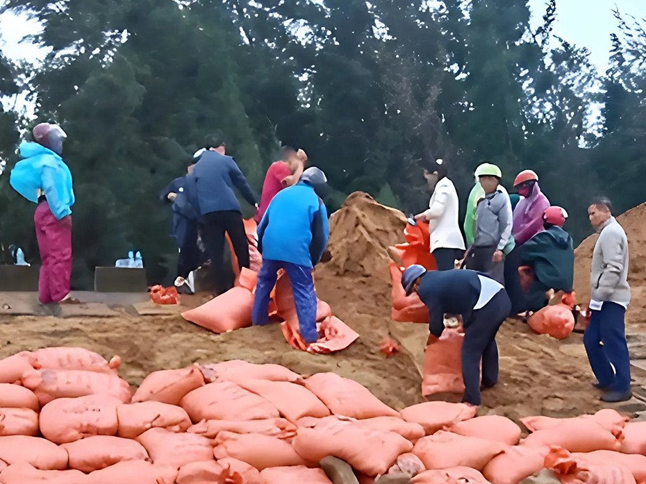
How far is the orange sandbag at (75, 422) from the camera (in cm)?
369.1
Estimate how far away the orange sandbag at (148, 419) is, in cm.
378.9
